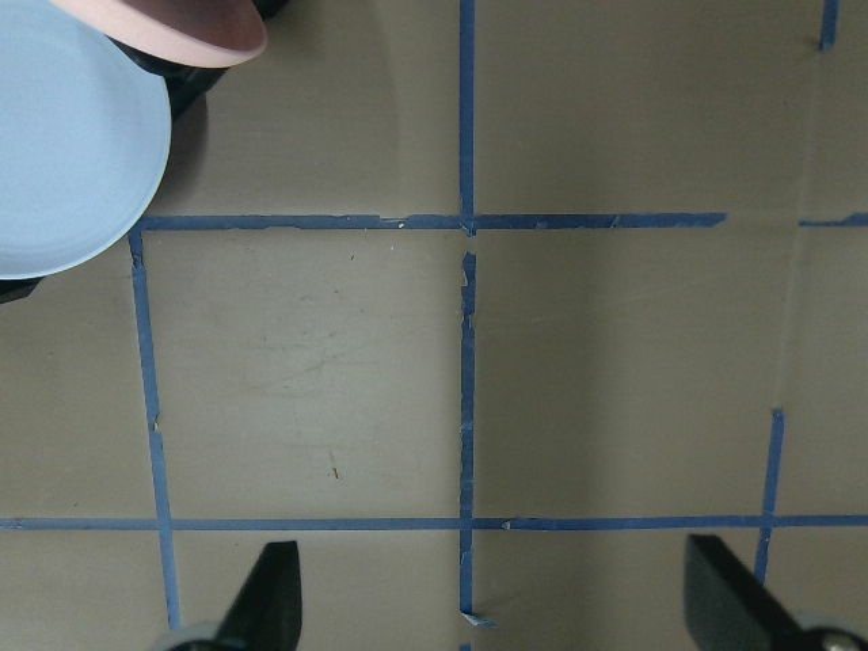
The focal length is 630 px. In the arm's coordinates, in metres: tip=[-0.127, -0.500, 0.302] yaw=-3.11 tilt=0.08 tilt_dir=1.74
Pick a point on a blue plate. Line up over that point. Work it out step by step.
Blue plate: at (69, 148)
Spot straight below the gripper: (452, 326)
Gap right in the picture ≈ -0.255 m
Gap up in the picture ≈ 0.130 m
Picture right, in the arm's axes = (cos(yaw), sin(yaw)) = (cos(-3.11), sin(-3.11)) = (-1.000, -0.032)
Picture up, in the arm's axes = (-sin(yaw), cos(yaw)) = (0.032, -1.000)
Move = gap right × picture right + gap up × picture up = -0.255 × (-1.000, -0.032) + 0.130 × (0.032, -1.000) = (0.259, -0.122) m
Goal = tip + move = (-0.127, -0.500) + (0.259, -0.122) = (0.132, -0.622) m
Distance to move = √(0.259² + (-0.122)²) = 0.286 m
Lined up before the move (within 0.02 m)? 0.286 ≥ 0.02, so no
